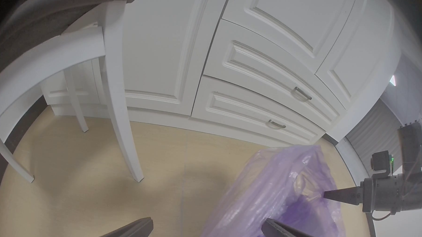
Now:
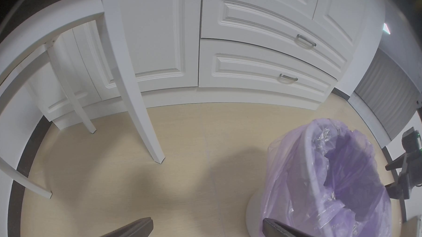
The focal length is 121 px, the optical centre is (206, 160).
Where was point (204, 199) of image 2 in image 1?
[169, 224]
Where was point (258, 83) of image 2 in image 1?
[247, 124]
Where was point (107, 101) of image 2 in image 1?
[105, 106]
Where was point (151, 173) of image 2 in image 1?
[128, 189]
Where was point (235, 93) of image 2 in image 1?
[223, 128]
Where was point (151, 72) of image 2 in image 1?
[150, 93]
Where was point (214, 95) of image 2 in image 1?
[203, 127]
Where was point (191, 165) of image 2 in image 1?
[165, 191]
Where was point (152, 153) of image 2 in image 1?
[132, 173]
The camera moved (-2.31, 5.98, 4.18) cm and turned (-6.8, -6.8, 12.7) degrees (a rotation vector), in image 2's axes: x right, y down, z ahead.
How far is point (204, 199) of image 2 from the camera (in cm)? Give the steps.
In image 1: (169, 224)
Lens distortion: too large to triangulate
Depth by eye ~ 30.7 cm
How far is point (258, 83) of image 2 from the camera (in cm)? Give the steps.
In image 1: (247, 124)
Lens distortion: too large to triangulate
Depth by eye ~ 43.6 cm
